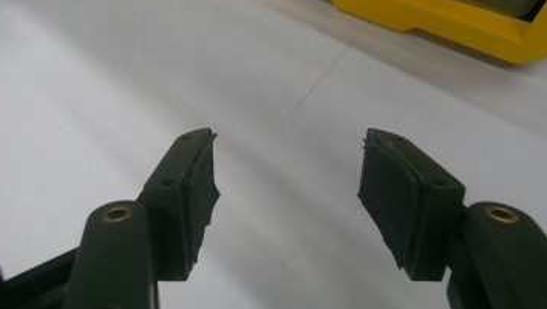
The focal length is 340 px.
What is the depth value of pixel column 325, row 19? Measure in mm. 235
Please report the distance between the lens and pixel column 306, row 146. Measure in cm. 18.7
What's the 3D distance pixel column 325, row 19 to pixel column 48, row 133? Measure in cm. 20.1
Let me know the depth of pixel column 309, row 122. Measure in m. 0.195
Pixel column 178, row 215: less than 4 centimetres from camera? No
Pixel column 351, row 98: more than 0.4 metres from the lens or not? No
